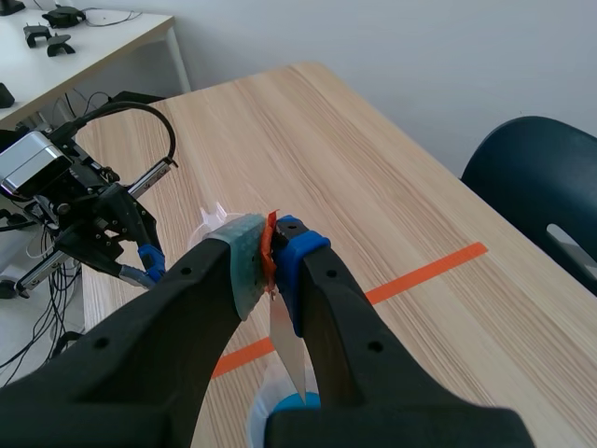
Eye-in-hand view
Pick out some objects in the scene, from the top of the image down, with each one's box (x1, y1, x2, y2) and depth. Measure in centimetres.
- black plastic part: [42, 7, 86, 28]; 118.5 cm
- white table: [0, 9, 190, 129]; 98.4 cm
- black plastic part: [23, 25, 51, 49]; 113.4 cm
- black plastic part: [47, 35, 76, 57]; 107.6 cm
- black plastic part: [0, 83, 15, 152]; 88.1 cm
- dark blue chair: [462, 117, 597, 295]; 58.5 cm
- clear plastic cup: [187, 202, 243, 250]; 47.1 cm
- clear plastic cup: [246, 361, 319, 448]; 40.2 cm

